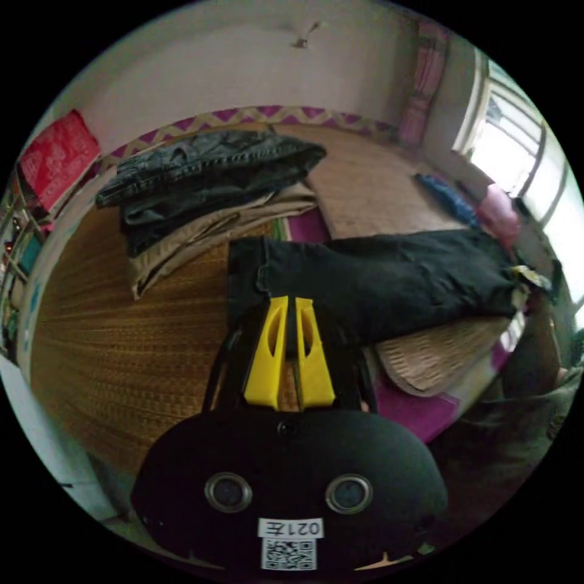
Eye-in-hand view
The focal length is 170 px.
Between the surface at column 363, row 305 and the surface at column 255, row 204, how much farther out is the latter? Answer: 0.055 m
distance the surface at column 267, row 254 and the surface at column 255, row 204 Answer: 0.165 m
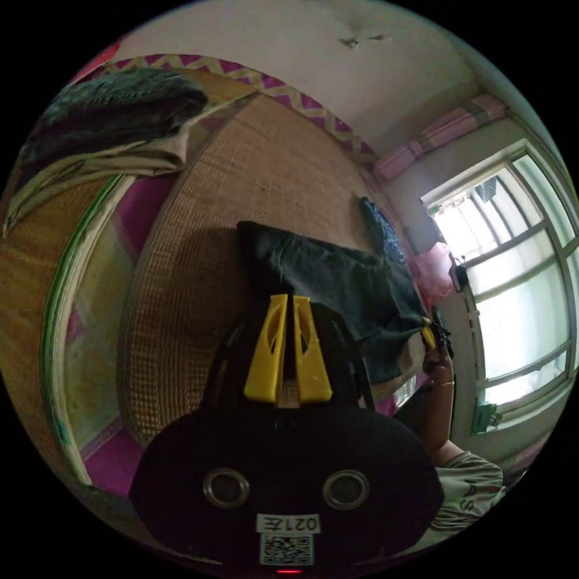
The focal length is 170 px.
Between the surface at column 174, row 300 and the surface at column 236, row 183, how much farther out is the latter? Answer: 0.135 m
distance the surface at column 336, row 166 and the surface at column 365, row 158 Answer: 1.585 m
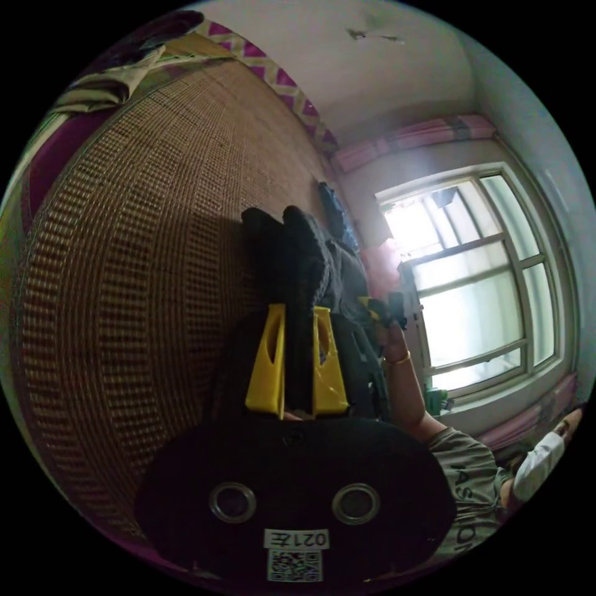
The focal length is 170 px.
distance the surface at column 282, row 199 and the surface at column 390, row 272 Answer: 1.236 m
